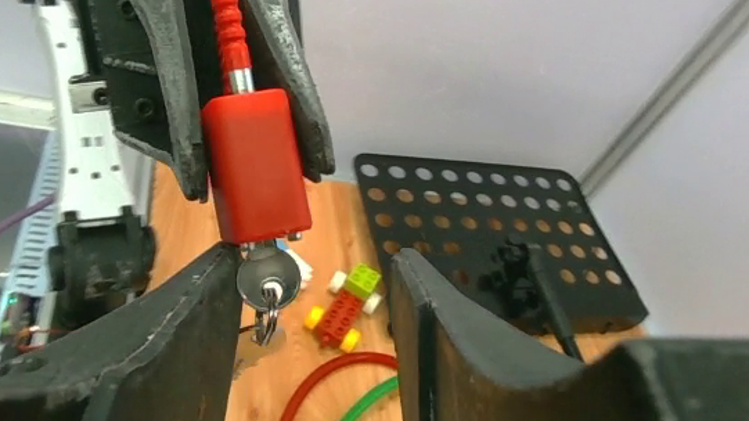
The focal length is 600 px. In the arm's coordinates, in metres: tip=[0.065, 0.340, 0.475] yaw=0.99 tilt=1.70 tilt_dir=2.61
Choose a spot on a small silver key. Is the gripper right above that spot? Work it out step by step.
Small silver key: pixel (265, 274)
Going straight down, the gripper lands: below the image
Error right in the image ≈ -0.013 m
Error up in the image ≈ -0.016 m (measured parallel to the ground, though from here the point appears above the landing spot)
Image right, in the arm's axes = (cos(yaw), sin(yaw)) = (cos(0.99), sin(0.99)) = (0.549, 0.836)
Image up, in the arm's axes = (-sin(yaw), cos(yaw)) = (-0.836, 0.549)
Move = error right * image right + error up * image up = -0.013 * (0.549, 0.836) + (-0.016) * (-0.836, 0.549) = (0.006, -0.020) m
New position = tip + move = (0.065, 0.340) + (0.006, -0.020) = (0.071, 0.320) m
Length of the move = sqrt(0.006^2 + (-0.020)^2) = 0.021 m
Lined up (within 0.02 m)? 0.021 >= 0.02, so no
